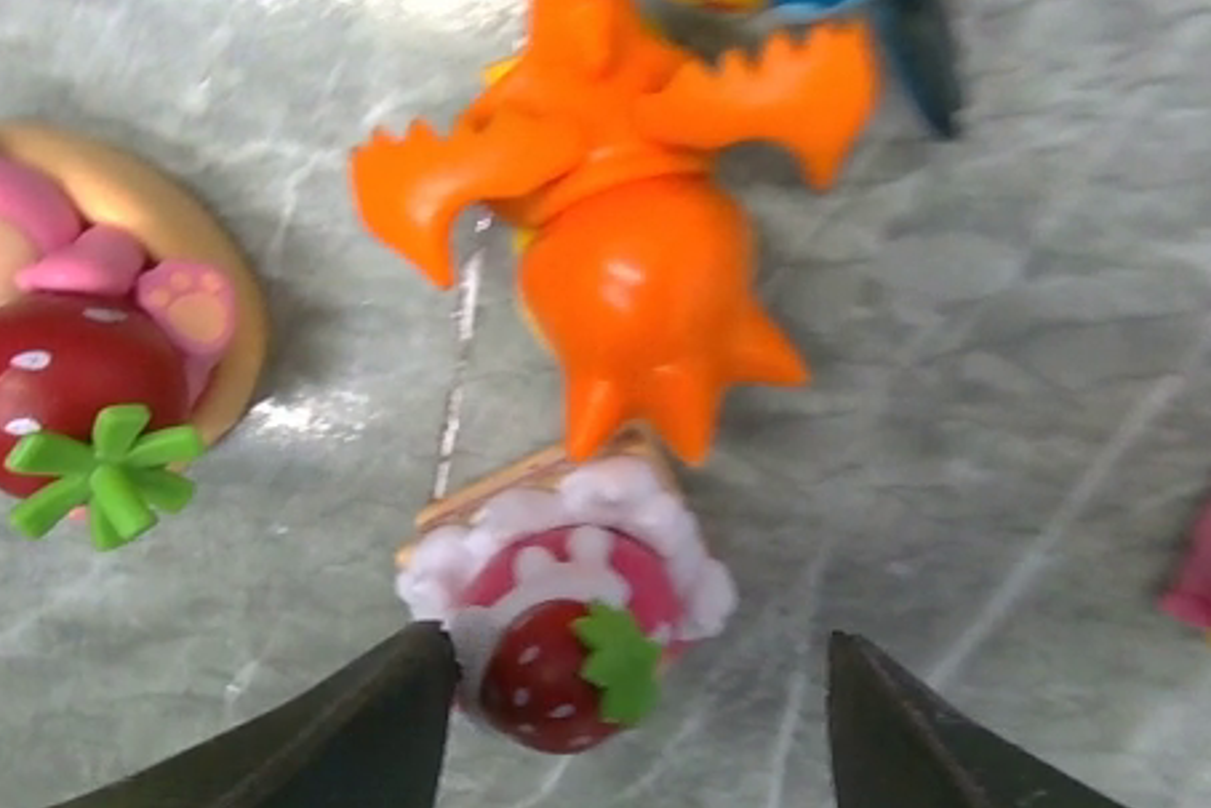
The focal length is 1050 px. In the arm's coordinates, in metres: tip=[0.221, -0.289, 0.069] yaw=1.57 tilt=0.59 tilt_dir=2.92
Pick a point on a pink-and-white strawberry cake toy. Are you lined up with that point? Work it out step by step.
Pink-and-white strawberry cake toy: pixel (569, 604)
Going straight down, the gripper lands at: (637, 650)
Error right in the image ~ -0.010 m
Error up in the image ~ 0.009 m
Image right, in the arm's axes = (cos(yaw), sin(yaw)) = (cos(1.57), sin(1.57)) = (0.001, 1.000)
Image up, in the arm's axes = (-sin(yaw), cos(yaw)) = (-1.000, 0.001)
Move = error right * image right + error up * image up = -0.010 * (0.001, 1.000) + 0.009 * (-1.000, 0.001) = (-0.009, -0.010) m
Target = tip + move = (0.221, -0.289) + (-0.009, -0.010) = (0.212, -0.299) m
Distance to move = sqrt((-0.009)**2 + (-0.010)**2) = 0.013 m
Lined up (within 0.02 m)? 0.013 < 0.02, so yes
